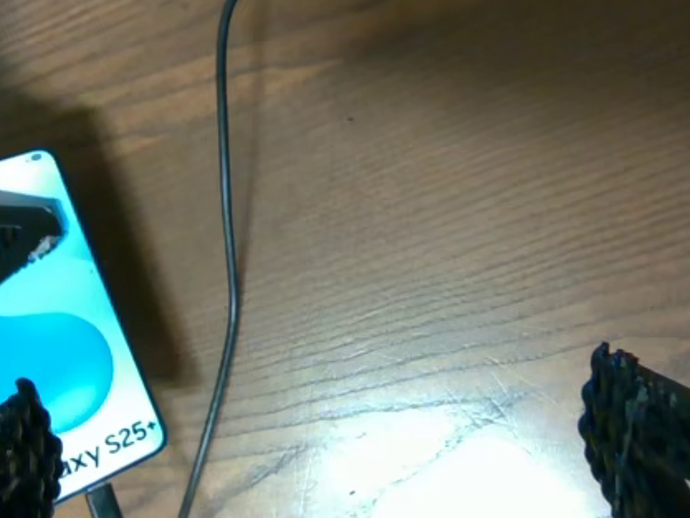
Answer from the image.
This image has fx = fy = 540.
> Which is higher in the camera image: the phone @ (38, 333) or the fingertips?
the phone @ (38, 333)
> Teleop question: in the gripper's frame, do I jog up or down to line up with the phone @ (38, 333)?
down
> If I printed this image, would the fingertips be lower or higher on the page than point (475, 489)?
higher
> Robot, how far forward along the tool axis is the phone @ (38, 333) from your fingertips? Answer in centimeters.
13.2 centimeters
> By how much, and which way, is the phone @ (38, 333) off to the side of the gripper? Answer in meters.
left by 0.122 meters
